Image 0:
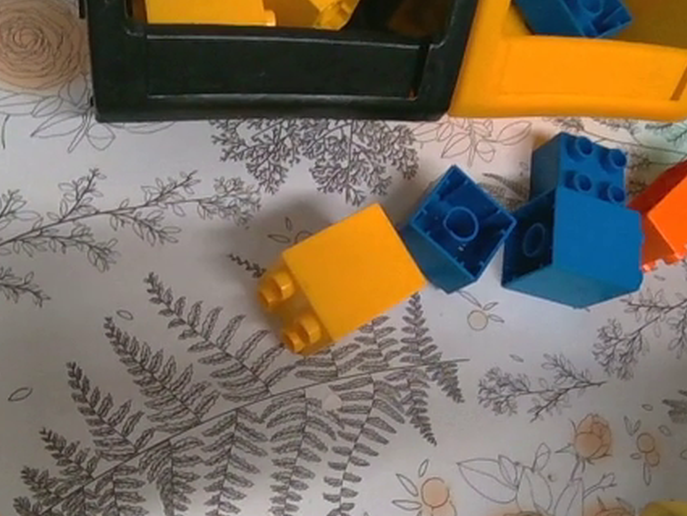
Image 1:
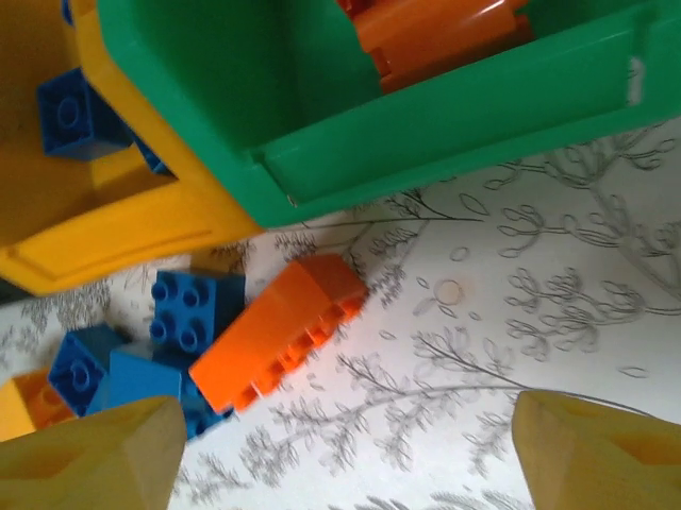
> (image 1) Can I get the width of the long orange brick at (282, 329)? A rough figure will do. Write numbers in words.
Three centimetres
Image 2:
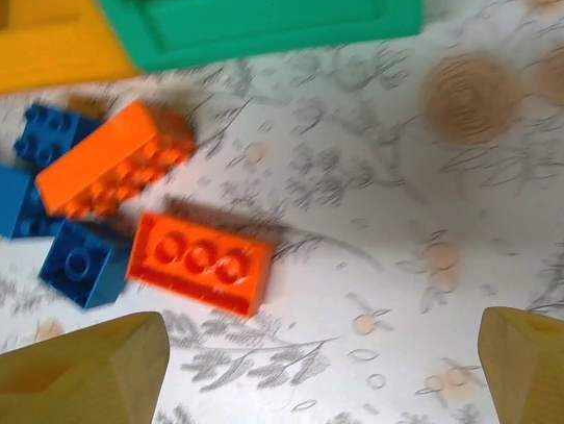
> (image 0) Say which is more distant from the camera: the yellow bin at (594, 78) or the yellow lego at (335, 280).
The yellow bin
